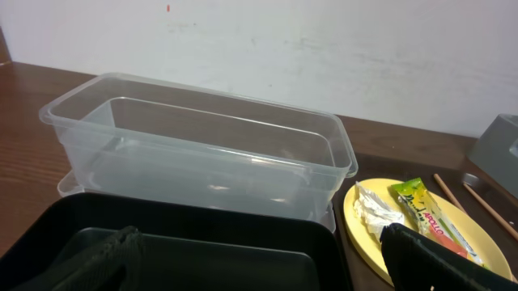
**Question:** Could you tell me the side and height adjustment to line the gripper up with the yellow plate at (x=479, y=239)?
**Answer:** 10.6 inches right, then 6.8 inches down

**Question:** Along the direction of approach, how far does the yellow plate at (x=479, y=239) lie ahead of the tips?
**Answer:** 6.6 inches

